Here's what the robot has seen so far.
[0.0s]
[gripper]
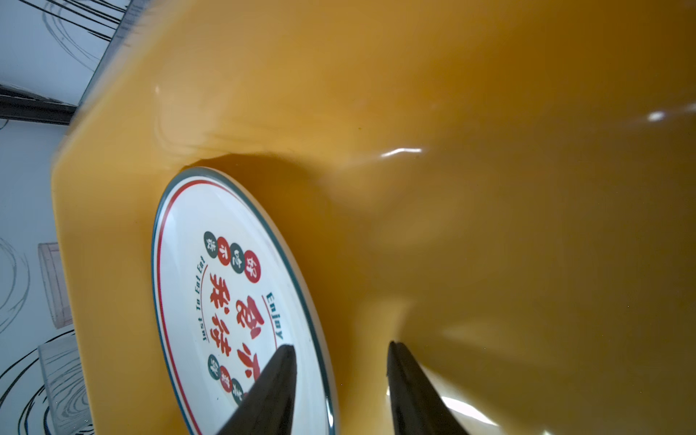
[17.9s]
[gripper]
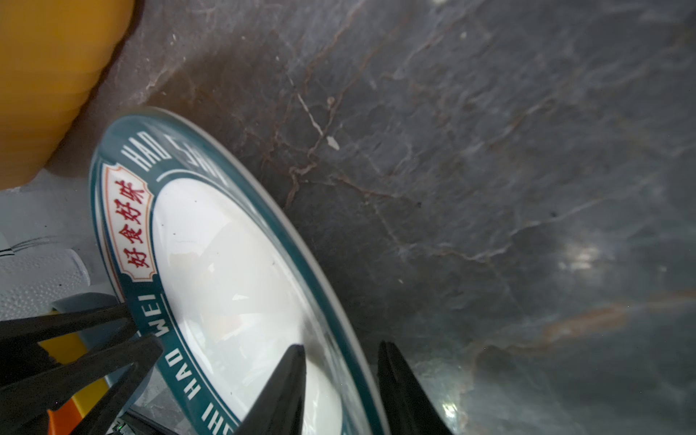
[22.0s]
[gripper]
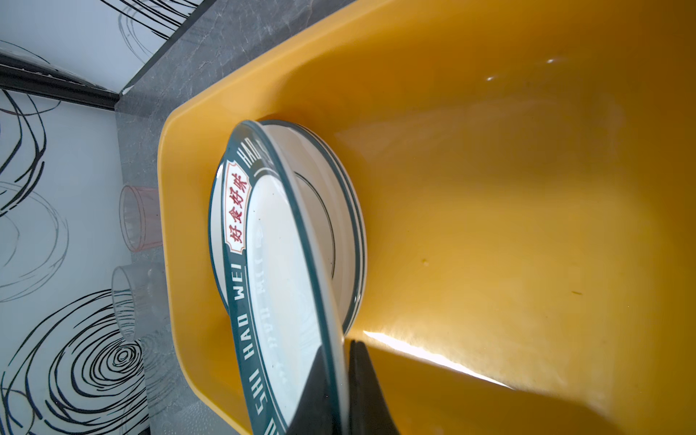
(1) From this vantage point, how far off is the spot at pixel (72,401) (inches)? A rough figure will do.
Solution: approximately 20 in
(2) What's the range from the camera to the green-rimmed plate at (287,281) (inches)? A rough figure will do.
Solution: approximately 6 in
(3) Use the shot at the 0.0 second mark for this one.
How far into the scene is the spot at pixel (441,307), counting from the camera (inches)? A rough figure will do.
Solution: approximately 3 in
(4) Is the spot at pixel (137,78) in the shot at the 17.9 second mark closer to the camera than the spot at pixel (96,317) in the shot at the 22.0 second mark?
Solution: yes
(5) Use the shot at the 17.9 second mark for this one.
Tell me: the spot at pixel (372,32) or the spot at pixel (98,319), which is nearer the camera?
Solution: the spot at pixel (372,32)
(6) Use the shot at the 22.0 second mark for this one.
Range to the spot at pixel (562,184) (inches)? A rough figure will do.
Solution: approximately 5 in
